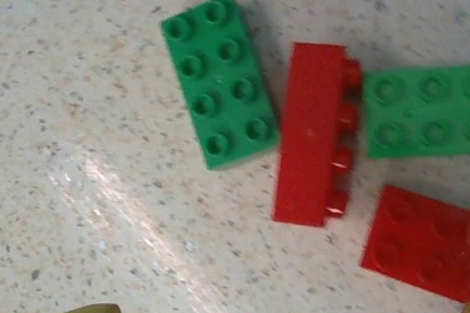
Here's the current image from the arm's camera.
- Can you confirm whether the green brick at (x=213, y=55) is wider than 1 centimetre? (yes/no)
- Yes.
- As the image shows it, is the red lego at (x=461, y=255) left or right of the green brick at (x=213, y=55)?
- Right.
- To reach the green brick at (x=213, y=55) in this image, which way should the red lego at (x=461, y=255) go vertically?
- Up.
